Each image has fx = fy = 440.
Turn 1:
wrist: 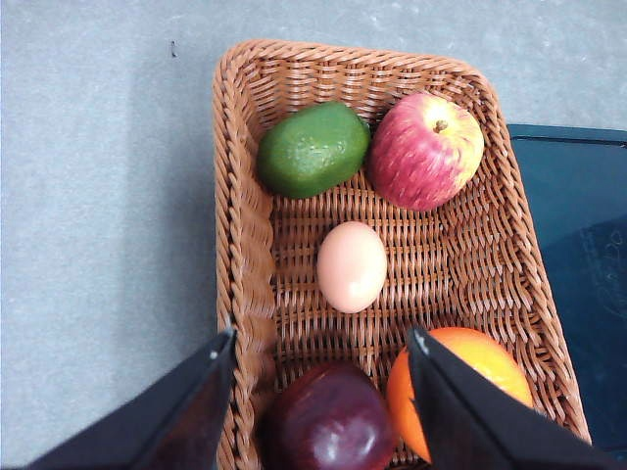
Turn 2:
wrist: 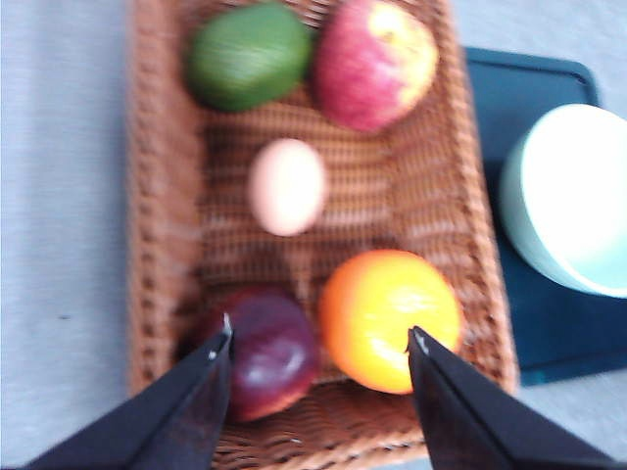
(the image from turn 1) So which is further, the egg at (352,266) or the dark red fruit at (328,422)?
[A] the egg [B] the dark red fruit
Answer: A
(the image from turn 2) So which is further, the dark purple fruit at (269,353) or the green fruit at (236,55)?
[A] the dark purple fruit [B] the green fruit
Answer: B
